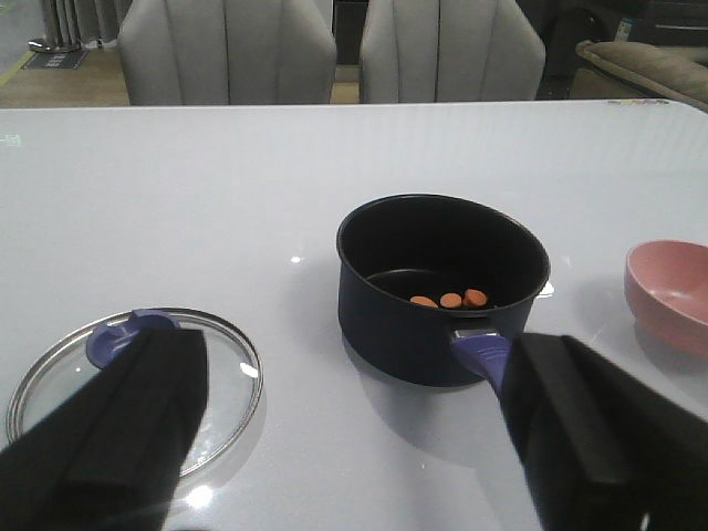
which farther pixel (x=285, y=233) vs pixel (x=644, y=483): Pixel (x=285, y=233).
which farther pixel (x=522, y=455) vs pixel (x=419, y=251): Pixel (x=419, y=251).
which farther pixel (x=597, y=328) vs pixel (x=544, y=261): Pixel (x=597, y=328).
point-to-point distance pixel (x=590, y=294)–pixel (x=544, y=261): 14 cm.
